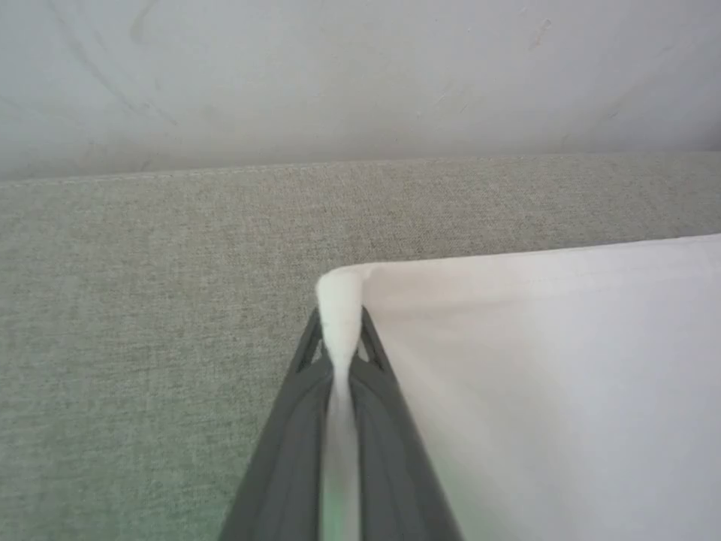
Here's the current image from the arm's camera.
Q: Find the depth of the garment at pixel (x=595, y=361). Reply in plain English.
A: It's roughly 6.3 in from the lens.
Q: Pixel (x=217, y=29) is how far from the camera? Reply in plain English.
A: 7.5 in or so.
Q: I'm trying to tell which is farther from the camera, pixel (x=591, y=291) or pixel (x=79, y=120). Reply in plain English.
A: Pixel (x=79, y=120), by depth.
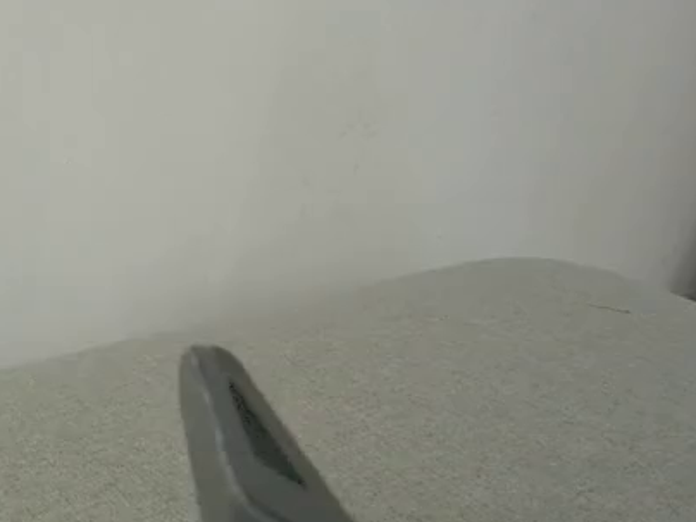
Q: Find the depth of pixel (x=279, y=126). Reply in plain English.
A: It's roughly 22.5 in from the lens.
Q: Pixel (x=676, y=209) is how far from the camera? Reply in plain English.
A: 40.3 in or so.
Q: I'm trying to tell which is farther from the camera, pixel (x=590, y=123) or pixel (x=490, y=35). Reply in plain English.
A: Pixel (x=590, y=123), by depth.
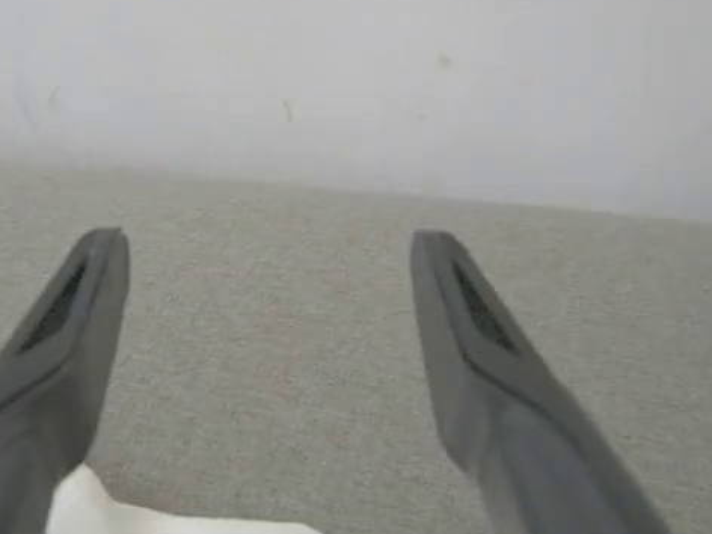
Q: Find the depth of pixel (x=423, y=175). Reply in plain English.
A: It's roughly 23.3 in from the lens.
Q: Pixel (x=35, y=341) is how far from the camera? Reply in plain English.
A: 3.4 in or so.
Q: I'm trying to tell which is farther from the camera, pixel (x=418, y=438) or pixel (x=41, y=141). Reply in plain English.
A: Pixel (x=41, y=141), by depth.
